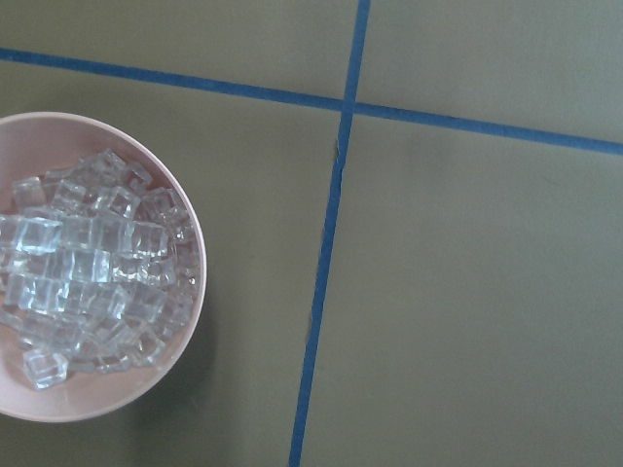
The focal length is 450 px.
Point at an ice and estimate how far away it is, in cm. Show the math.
Position in the image: (44, 367)
Edges: (45, 351), (45, 387)
Apparent size = 387 - 351 = 36 px
True size ≈ 2.6 cm
Depth = focal length * true size / apparent size = 450 * 2.6 / 36 = 32.5 cm
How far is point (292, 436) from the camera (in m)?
0.395
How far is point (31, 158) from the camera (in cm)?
33.4
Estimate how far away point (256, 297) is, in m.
0.390
